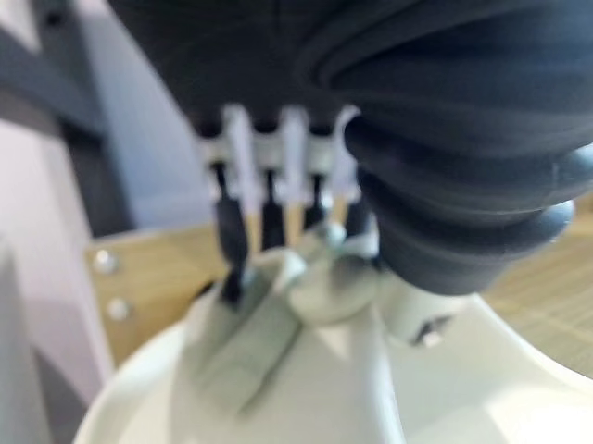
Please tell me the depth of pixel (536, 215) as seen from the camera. 7.0 centimetres from the camera.
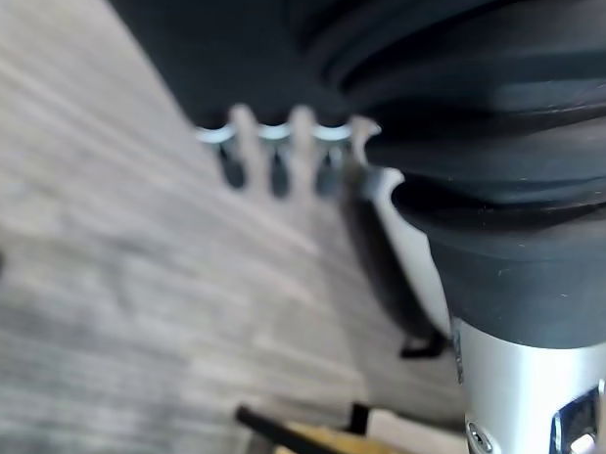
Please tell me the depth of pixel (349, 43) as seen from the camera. 6.3 centimetres from the camera.
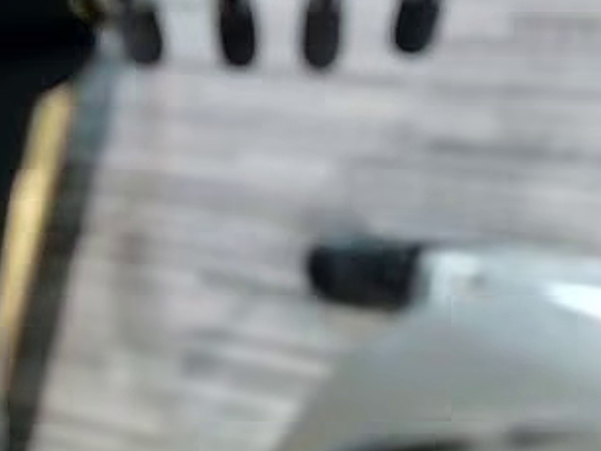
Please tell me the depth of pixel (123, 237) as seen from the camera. 67.0 centimetres from the camera.
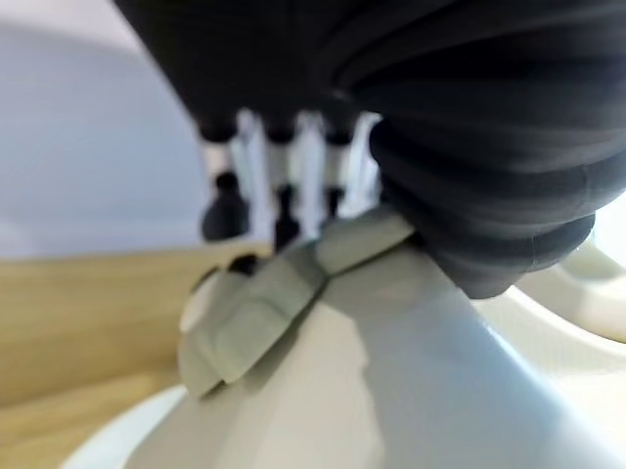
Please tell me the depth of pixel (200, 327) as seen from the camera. 10.4 centimetres from the camera.
